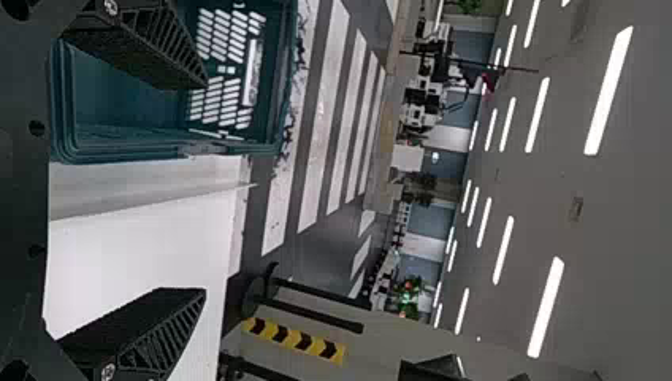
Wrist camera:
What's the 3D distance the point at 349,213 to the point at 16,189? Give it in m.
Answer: approx. 5.48 meters
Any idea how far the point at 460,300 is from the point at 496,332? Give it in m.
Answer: approx. 3.39 meters
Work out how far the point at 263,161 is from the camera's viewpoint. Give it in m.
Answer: approx. 2.43 meters
